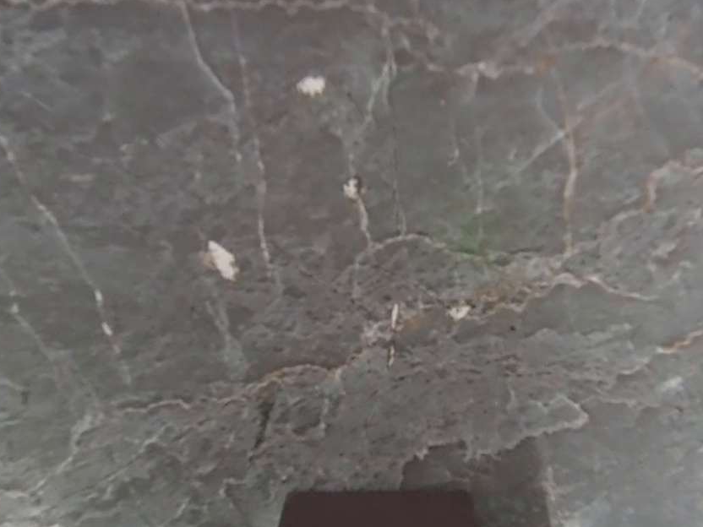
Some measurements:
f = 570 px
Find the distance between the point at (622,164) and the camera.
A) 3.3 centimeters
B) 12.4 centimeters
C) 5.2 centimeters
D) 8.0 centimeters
D
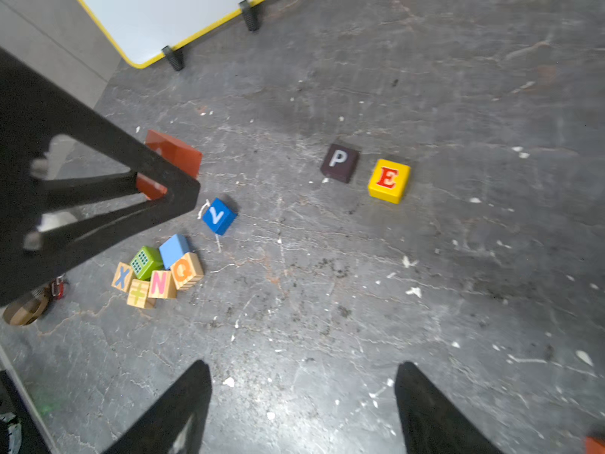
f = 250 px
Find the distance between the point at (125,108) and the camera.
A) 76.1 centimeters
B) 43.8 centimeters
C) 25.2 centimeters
B
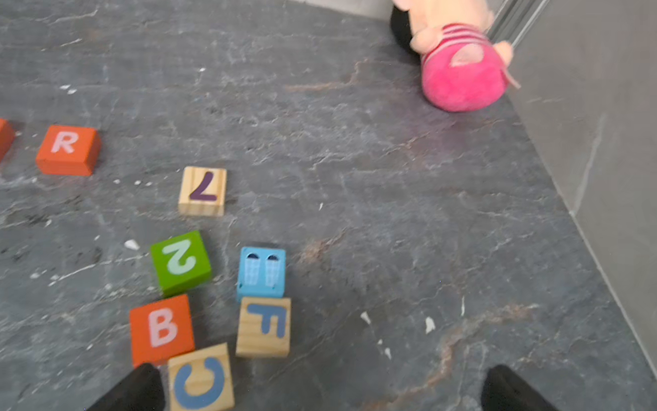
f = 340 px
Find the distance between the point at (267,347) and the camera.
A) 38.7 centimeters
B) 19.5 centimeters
B
